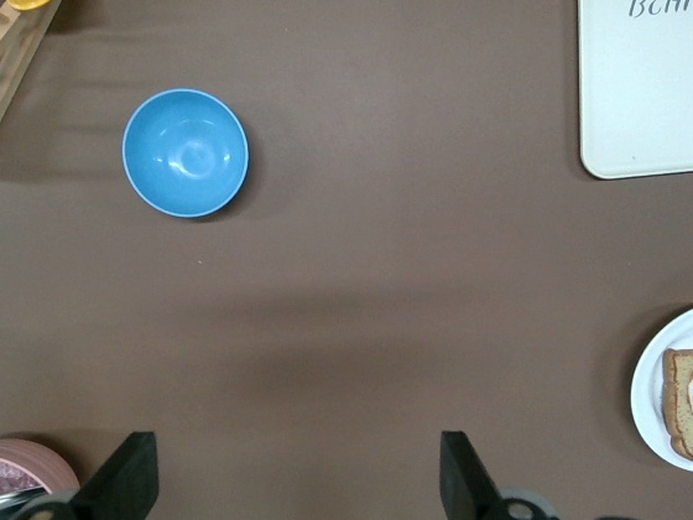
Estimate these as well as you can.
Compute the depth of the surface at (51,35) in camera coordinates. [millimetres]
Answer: 531 mm
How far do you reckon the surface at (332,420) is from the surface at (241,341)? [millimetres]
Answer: 153 mm
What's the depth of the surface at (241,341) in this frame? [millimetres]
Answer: 590 mm
